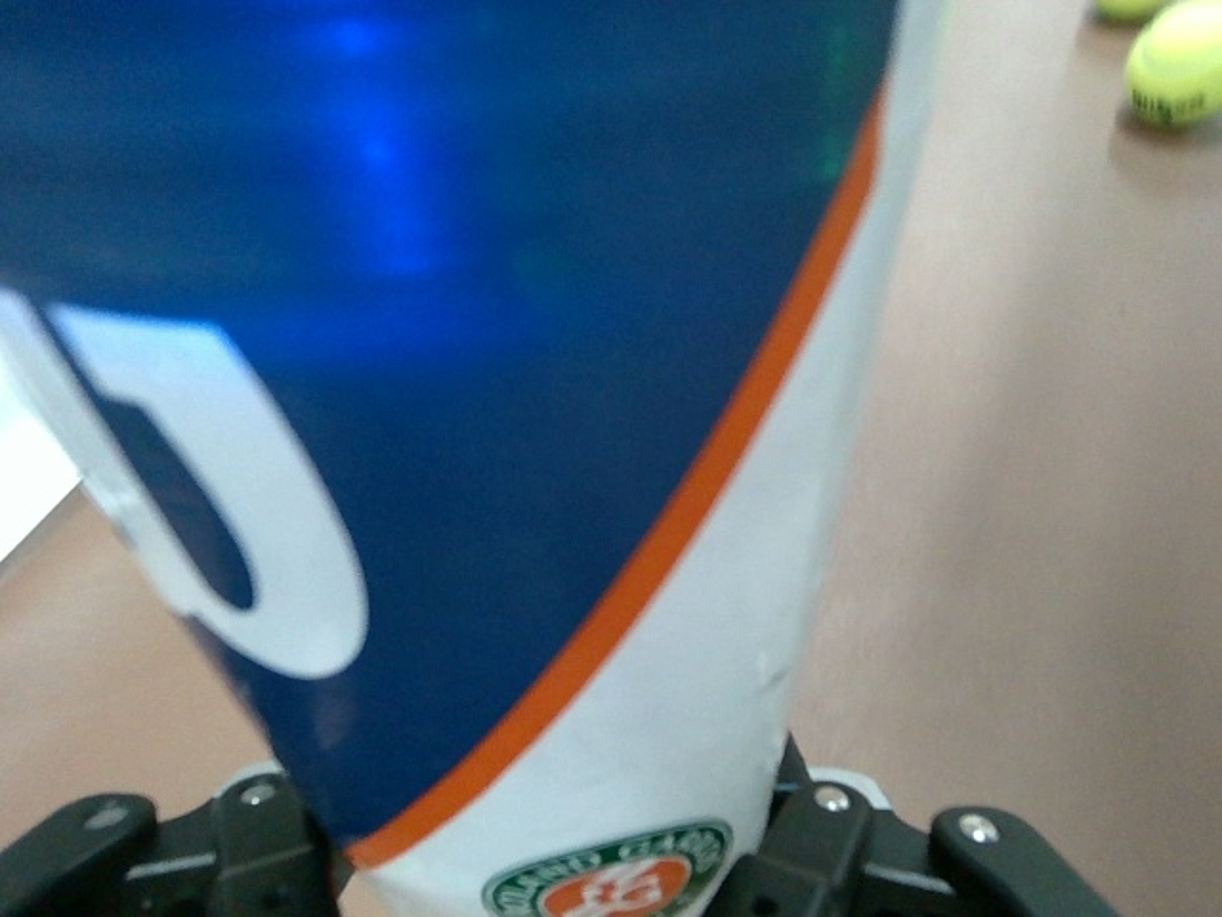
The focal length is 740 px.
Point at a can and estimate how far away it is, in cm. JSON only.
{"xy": [440, 329], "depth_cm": 4.9}
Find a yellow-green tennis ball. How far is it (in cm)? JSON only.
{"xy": [1173, 71], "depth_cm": 47.4}
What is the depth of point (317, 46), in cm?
4.0
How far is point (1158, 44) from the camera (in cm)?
47.8
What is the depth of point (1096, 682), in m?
0.28
